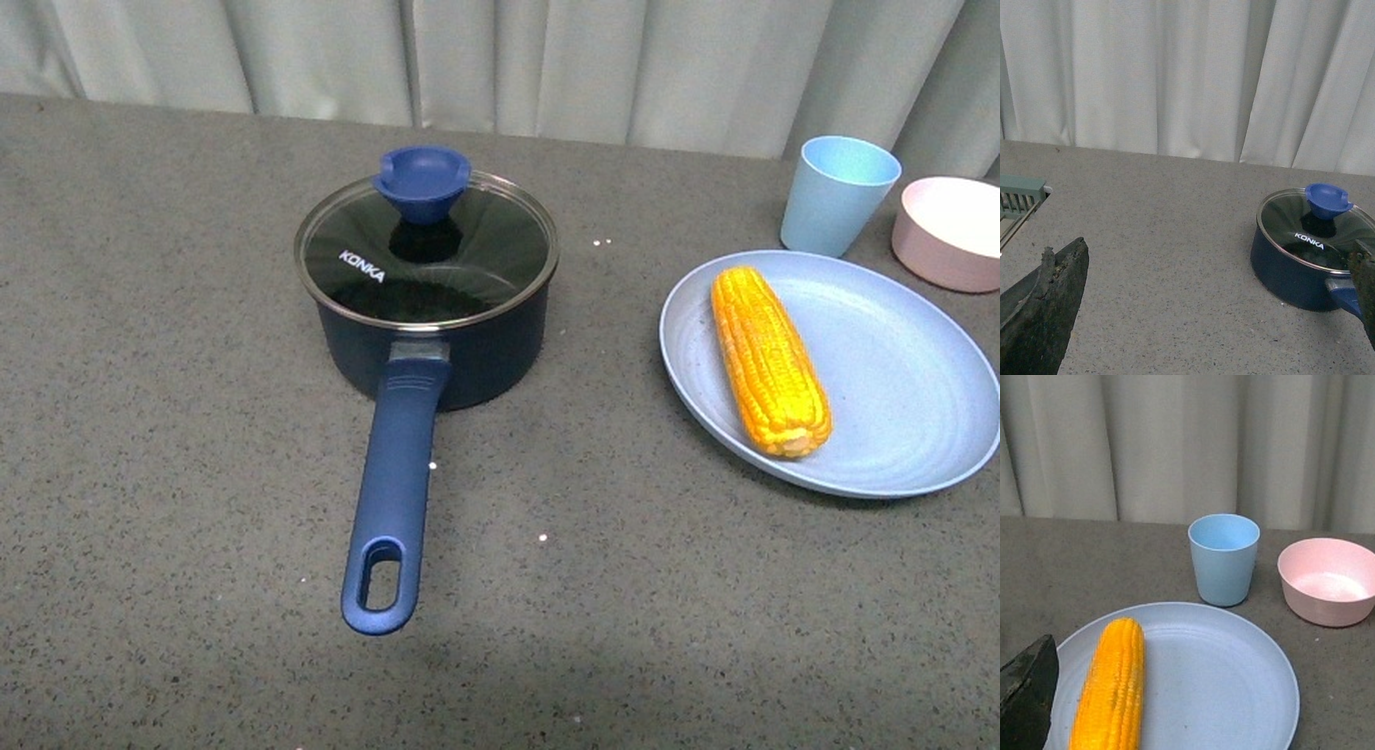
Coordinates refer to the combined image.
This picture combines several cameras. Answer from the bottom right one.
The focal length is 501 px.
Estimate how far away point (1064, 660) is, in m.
0.459
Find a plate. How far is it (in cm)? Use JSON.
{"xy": [1212, 704], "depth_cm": 43.9}
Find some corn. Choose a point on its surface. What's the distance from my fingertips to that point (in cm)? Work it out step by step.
Where the fingertips would meet: pixel (1251, 647), depth ≈ 10.0 cm
Corn: pixel (1111, 699), depth ≈ 38.3 cm
Ahead = object depth - fingertip depth = 38.3 - 10.0 = 28.3 cm
Right of the fingertips ≈ -8.6 cm
Down from the fingertips ≈ 10.4 cm
Straight-line distance = √(ahead² + right² + down²) = √(28.3² + (-8.6)² + 10.4²) = 31.4 cm
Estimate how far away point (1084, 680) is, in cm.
45.2
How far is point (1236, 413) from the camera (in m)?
0.656
